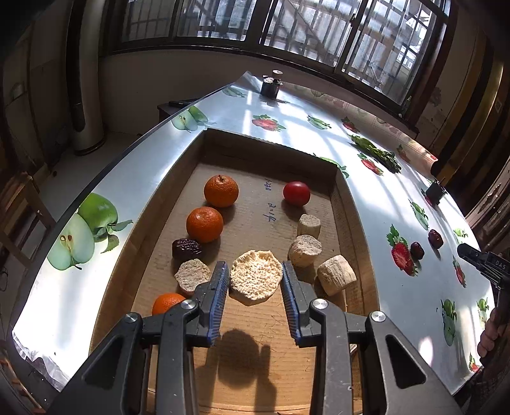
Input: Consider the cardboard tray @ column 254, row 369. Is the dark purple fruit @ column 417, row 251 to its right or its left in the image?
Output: Right
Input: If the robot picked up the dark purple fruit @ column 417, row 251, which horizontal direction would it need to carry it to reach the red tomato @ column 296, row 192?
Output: Left
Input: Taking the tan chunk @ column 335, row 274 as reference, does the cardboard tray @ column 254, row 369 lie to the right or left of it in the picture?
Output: Left
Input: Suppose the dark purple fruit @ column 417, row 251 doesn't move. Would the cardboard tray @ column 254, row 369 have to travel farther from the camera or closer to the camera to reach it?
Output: Farther
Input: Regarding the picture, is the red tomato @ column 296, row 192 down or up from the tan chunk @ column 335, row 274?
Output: Up
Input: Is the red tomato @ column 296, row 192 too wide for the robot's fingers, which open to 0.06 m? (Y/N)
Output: N
